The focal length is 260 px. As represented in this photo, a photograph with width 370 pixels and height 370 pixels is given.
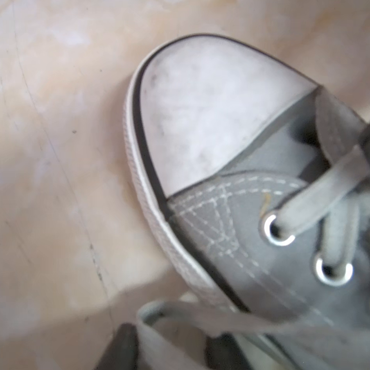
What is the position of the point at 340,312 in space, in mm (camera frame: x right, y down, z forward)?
(40, 31, 70)

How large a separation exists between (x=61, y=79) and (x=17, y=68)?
0.088 ft

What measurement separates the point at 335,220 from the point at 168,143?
0.051m

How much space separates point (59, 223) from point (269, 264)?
88 millimetres

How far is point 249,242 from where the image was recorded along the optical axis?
75 millimetres

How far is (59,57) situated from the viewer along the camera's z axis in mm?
144

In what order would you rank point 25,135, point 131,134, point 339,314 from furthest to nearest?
point 25,135 → point 131,134 → point 339,314

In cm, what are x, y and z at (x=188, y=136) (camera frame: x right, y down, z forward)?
(0.1, -1.4, 8.4)

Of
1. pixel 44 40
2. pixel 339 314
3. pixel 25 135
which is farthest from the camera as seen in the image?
pixel 44 40

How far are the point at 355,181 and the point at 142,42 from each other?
0.126 metres

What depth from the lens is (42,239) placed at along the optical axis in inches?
4.34

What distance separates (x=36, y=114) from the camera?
0.131 meters

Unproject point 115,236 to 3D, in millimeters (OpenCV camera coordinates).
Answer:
(-30, 21, 112)

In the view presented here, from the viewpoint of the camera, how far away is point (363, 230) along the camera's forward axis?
71mm

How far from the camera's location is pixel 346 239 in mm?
70

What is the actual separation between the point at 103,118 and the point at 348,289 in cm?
11.8

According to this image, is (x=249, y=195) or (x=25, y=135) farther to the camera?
(x=25, y=135)

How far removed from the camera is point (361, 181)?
0.073 metres

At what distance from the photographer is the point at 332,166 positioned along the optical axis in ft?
0.262

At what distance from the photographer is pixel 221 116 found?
85 millimetres

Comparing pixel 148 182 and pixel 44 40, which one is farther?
pixel 44 40

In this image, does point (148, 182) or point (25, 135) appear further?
point (25, 135)

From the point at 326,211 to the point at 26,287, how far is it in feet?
0.368
